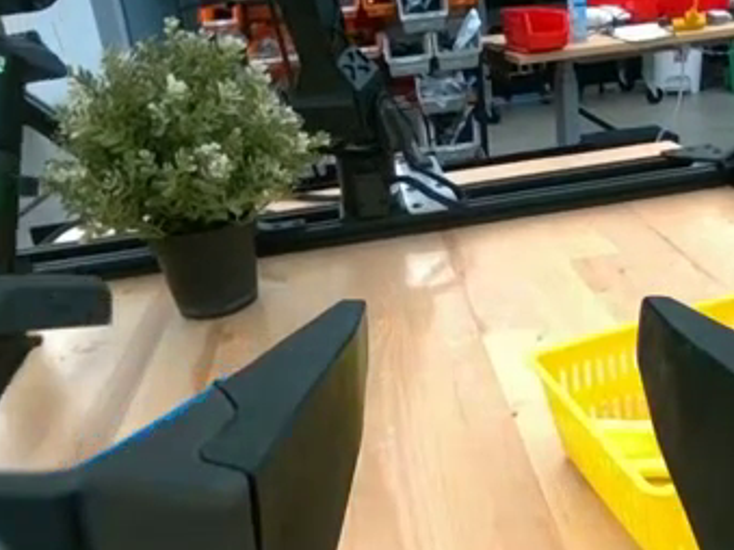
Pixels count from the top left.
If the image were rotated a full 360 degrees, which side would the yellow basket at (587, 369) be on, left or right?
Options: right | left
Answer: right
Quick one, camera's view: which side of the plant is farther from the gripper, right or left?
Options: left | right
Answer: left
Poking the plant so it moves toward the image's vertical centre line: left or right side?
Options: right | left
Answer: left
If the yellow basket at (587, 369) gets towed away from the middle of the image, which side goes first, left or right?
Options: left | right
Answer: right
